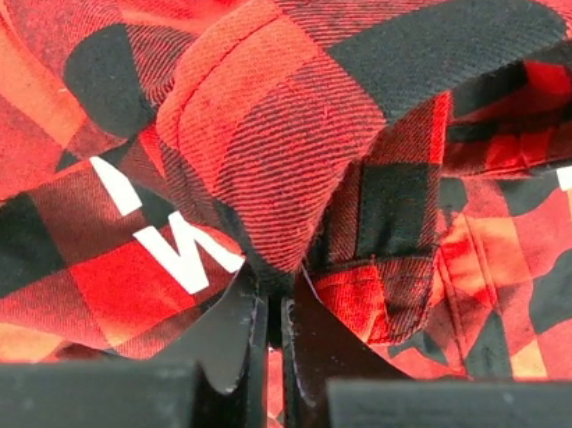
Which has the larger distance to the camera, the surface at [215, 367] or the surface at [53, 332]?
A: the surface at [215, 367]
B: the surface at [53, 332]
B
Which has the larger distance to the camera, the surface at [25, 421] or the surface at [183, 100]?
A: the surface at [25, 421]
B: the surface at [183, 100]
B
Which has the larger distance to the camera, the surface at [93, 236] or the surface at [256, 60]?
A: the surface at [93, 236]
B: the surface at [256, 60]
A
